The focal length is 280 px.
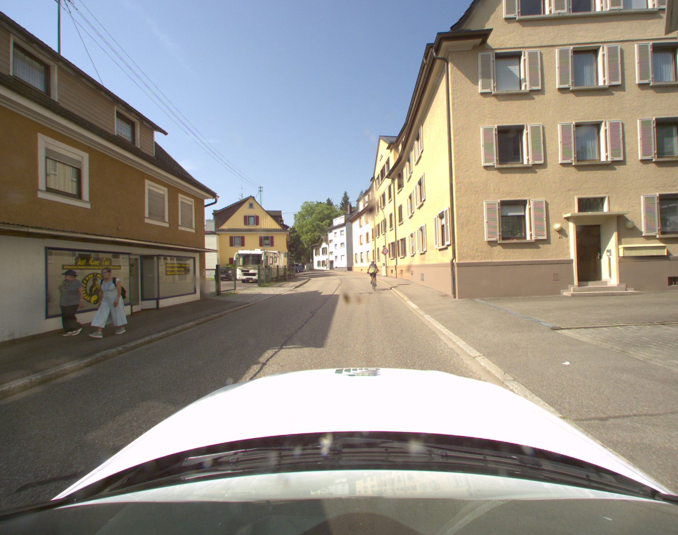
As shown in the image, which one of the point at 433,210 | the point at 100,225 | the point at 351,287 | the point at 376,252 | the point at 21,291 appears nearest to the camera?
the point at 21,291

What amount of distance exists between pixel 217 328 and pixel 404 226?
17.9 meters

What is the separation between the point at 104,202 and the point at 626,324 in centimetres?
1395

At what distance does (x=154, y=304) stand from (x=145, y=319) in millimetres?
2041

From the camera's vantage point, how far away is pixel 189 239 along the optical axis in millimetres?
13083

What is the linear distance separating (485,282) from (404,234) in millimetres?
12847

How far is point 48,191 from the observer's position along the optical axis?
23.5ft

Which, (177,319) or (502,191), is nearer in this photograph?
(177,319)

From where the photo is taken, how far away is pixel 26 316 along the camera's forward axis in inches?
262

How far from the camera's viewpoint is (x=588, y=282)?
10.1m

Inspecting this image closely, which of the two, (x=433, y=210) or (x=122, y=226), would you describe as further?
(x=433, y=210)

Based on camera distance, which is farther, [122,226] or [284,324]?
[122,226]

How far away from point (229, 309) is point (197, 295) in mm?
3509

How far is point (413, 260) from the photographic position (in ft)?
65.1

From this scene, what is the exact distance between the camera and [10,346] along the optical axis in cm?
627

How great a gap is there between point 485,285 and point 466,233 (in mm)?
2041

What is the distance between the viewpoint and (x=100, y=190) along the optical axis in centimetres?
861

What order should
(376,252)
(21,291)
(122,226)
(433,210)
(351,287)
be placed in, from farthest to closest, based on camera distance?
(376,252) → (351,287) → (433,210) → (122,226) → (21,291)

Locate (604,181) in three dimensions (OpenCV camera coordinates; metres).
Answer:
(10.05, -3.21, 9.86)

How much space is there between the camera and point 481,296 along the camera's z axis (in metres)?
10.2

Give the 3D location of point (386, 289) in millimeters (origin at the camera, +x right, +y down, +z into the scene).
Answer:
(2882, 1338, 16570)

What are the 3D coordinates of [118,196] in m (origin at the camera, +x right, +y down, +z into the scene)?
(-6.99, -2.24, 9.18)

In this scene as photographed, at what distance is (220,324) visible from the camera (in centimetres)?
865
